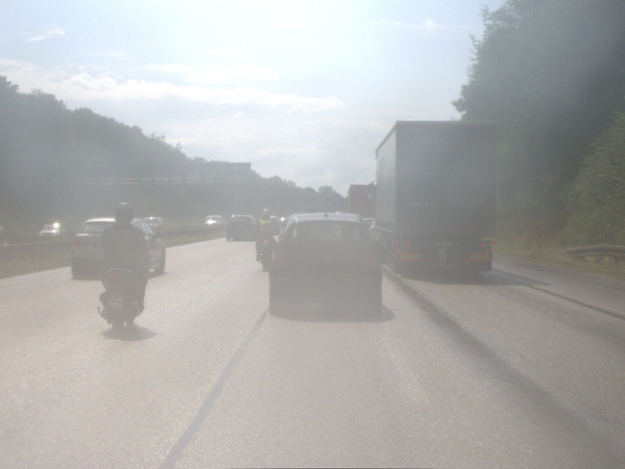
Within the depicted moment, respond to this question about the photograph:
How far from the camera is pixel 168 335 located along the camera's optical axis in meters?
17.1

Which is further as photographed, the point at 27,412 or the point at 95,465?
the point at 27,412

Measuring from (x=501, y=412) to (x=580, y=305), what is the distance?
1331 centimetres

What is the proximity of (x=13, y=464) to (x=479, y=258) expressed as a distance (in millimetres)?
26327

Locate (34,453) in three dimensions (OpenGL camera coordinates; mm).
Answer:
(-1753, -1373, -8476)

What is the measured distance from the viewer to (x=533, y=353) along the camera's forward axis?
15062mm

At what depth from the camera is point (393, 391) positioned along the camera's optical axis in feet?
38.1

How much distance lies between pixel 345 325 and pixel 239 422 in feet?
29.0

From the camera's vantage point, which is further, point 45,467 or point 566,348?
point 566,348

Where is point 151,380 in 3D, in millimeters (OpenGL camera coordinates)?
(-1480, -1334, -12314)

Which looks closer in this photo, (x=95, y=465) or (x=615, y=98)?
(x=95, y=465)

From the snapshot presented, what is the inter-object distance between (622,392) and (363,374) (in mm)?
2521

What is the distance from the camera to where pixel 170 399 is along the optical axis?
11.3m

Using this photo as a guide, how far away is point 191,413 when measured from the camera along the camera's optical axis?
33.7ft

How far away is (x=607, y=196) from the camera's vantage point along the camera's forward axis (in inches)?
2129

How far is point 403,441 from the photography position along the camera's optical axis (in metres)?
9.04

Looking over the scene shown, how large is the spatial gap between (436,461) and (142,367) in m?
5.74

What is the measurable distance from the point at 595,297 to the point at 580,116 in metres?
44.9

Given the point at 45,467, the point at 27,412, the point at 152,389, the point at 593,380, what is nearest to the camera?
the point at 45,467

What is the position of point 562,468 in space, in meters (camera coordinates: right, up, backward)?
(1.55, -1.43, -8.26)

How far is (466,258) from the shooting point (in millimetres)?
33899

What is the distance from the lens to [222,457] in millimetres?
8433

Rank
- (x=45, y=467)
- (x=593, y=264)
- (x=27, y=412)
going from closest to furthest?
(x=45, y=467) → (x=27, y=412) → (x=593, y=264)
